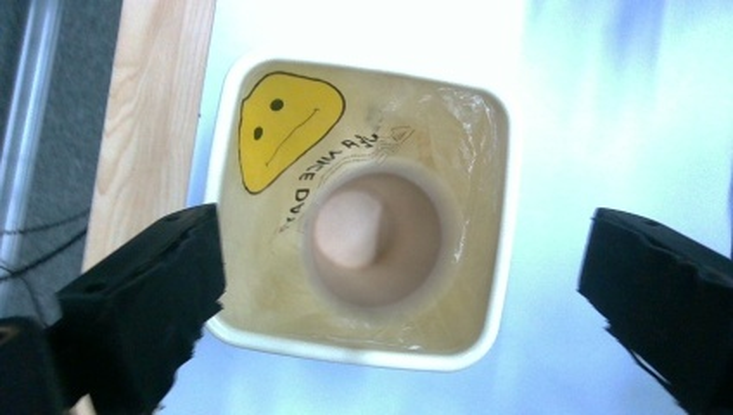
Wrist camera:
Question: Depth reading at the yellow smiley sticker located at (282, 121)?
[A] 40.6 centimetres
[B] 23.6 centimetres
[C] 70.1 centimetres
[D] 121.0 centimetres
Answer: B

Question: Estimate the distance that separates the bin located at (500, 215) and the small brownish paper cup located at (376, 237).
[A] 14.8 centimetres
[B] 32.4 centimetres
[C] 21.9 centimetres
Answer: A

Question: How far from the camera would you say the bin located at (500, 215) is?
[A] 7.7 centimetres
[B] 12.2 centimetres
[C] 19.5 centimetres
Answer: C

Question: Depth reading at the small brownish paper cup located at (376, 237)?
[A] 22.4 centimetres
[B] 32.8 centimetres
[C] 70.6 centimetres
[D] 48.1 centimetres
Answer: B

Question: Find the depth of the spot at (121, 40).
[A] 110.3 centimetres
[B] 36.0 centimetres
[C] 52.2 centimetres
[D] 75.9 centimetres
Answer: B

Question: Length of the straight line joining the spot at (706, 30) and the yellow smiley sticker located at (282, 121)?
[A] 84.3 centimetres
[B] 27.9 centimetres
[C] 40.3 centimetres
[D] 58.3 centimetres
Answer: C

